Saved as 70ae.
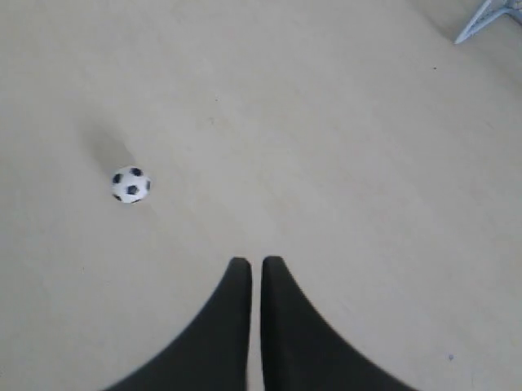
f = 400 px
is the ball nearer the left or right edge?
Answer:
Left
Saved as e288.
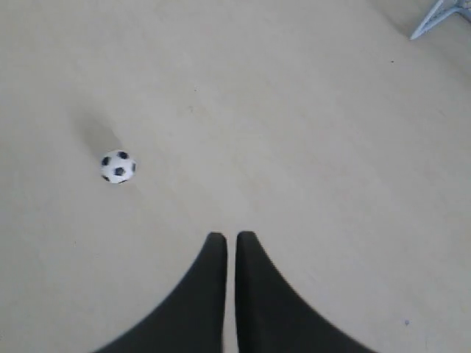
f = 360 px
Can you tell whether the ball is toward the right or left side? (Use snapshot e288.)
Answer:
Left
